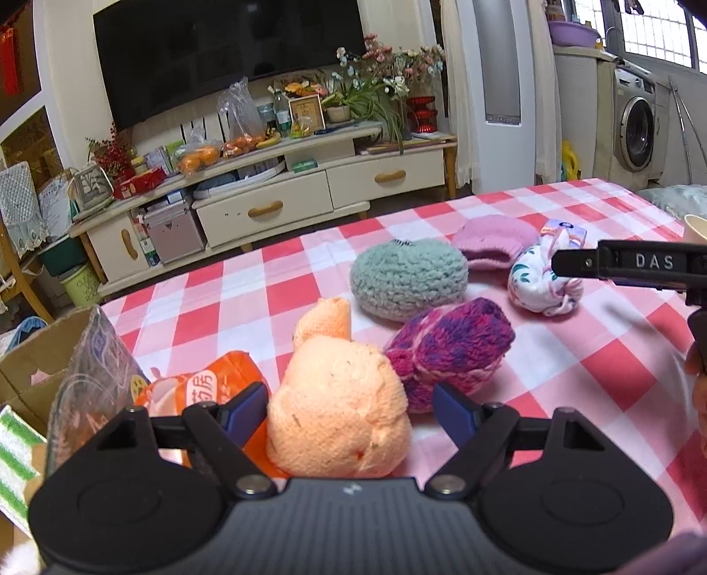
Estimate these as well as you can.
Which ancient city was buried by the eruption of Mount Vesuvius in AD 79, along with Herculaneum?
Pompeii
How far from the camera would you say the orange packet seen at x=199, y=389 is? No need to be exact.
14 centimetres
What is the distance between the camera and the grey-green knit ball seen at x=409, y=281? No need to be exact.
24 centimetres
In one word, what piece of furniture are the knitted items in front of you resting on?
Table
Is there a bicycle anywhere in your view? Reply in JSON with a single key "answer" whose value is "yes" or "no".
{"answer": "no"}
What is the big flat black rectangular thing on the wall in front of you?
A television
